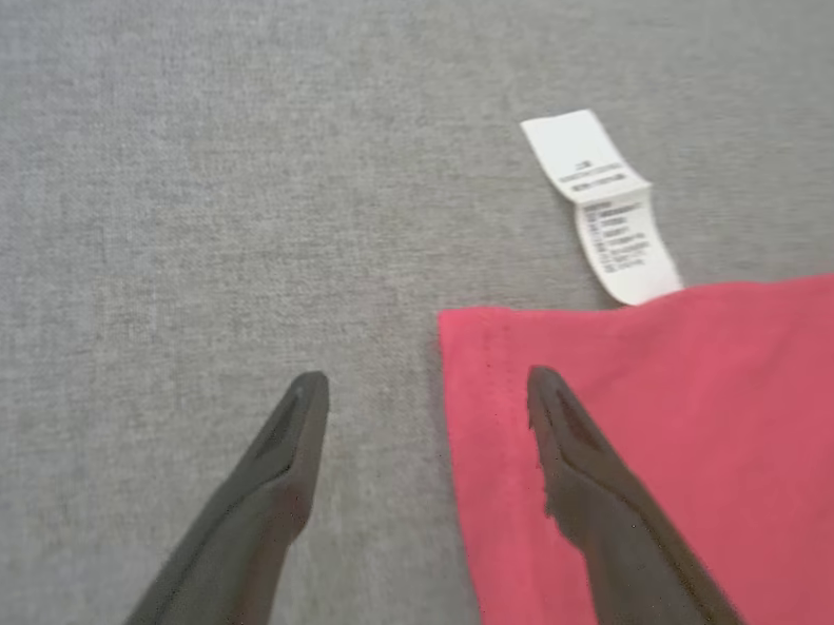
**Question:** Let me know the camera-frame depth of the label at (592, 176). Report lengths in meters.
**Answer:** 0.153 m

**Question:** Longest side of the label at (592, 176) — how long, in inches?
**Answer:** 2.4 in

